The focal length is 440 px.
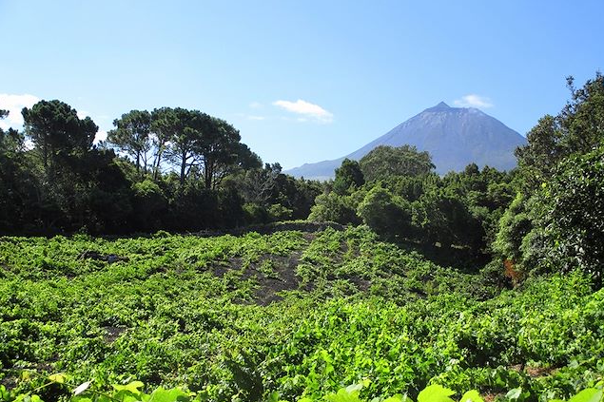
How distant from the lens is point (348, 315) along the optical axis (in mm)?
6368

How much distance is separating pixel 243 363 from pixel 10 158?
2184 cm

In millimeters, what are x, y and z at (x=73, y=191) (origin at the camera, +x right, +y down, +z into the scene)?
(-12201, -507, 23435)

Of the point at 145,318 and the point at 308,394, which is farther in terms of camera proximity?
the point at 145,318

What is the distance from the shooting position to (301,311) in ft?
34.9

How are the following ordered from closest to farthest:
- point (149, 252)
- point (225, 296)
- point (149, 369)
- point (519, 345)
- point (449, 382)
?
point (449, 382) → point (519, 345) → point (149, 369) → point (225, 296) → point (149, 252)

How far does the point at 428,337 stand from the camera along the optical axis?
577 cm

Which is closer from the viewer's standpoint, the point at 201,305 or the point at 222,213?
the point at 201,305

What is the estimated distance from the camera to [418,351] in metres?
3.80

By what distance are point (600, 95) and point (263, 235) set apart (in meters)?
16.8

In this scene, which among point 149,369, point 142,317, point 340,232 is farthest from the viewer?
point 340,232

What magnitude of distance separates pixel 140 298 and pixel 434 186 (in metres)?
20.0

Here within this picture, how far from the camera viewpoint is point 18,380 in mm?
5072

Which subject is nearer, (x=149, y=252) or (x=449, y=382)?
(x=449, y=382)

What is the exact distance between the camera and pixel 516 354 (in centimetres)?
431

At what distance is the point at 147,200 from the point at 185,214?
3.00 m

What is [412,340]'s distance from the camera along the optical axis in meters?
4.64

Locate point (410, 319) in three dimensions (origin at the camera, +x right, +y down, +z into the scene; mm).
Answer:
(1620, 1777, 6547)

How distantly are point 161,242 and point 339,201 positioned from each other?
14.8 m

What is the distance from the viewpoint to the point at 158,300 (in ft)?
36.1

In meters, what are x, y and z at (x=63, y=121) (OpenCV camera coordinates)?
(-12.38, -4.14, 22.73)

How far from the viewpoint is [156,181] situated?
1134 inches

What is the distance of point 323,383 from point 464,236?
2145 centimetres
